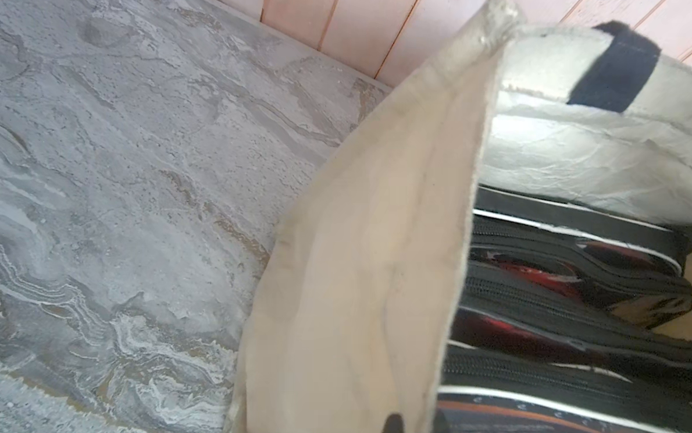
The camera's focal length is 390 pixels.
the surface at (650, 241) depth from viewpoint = 20.7 centimeters
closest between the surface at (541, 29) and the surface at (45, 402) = the surface at (541, 29)
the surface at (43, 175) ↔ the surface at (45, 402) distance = 13.7 centimeters
